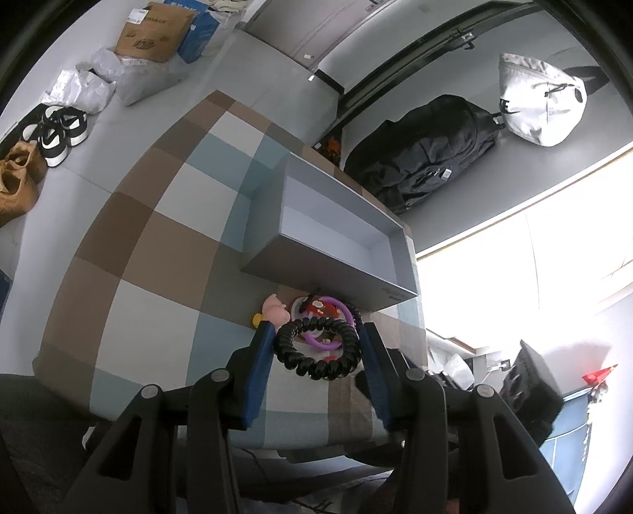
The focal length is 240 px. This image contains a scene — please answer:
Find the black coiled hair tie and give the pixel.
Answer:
(316, 348)

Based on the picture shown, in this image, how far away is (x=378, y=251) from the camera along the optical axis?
323mm

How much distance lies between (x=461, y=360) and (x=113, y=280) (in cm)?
164.1

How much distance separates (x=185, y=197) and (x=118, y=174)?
0.60 metres

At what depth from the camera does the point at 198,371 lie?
144 millimetres

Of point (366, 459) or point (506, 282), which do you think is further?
point (506, 282)

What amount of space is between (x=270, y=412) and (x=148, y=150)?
0.25 m

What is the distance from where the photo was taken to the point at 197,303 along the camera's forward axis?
0.16 metres

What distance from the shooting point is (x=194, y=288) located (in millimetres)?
166

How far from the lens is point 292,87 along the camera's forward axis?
1.40 m

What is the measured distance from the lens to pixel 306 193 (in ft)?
0.82

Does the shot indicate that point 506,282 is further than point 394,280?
Yes

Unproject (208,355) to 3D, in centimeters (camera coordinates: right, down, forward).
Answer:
(-7.6, 6.1, 15.4)

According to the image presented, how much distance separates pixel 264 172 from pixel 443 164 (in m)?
0.44

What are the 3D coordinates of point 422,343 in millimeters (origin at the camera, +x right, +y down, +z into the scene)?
(170, 118, 352)

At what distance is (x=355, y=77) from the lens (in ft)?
5.94

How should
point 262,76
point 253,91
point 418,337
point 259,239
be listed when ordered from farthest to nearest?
point 262,76 > point 253,91 > point 418,337 > point 259,239

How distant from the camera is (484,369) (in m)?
1.45
